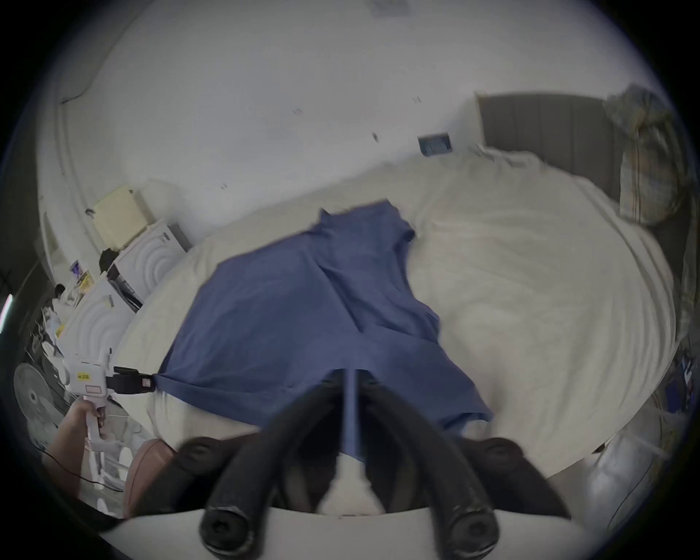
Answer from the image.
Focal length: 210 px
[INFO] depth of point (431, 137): 88.0 centimeters
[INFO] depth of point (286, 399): 23.6 centimeters
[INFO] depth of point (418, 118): 82.3 centimeters
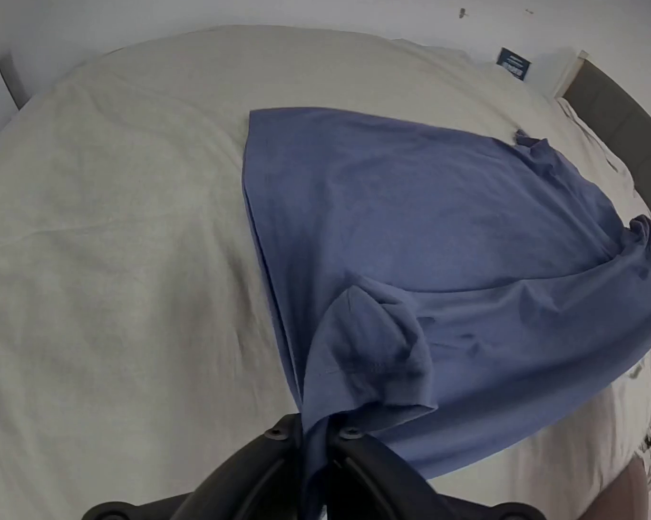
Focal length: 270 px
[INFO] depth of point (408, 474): 5.7 centimeters
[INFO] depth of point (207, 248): 19.3 centimeters
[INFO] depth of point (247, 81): 34.1 centimeters
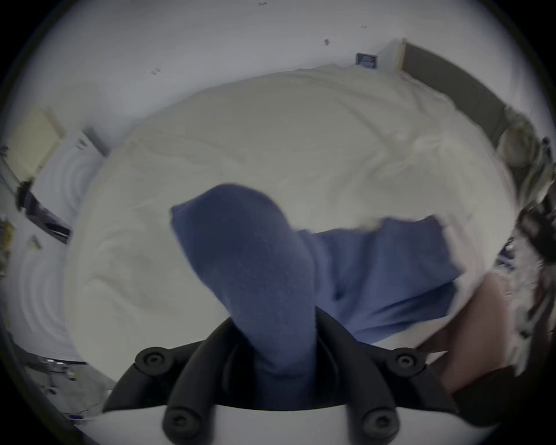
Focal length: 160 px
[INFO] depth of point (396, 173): 27.0 centimeters
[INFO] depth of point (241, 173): 29.4 centimeters
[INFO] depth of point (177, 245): 24.4 centimeters
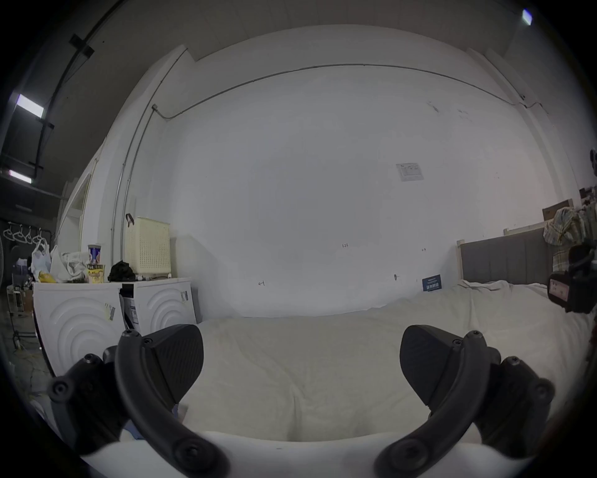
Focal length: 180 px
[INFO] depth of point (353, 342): 62.8 centimeters
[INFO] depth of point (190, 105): 172.9 centimeters
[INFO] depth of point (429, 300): 85.4 centimeters
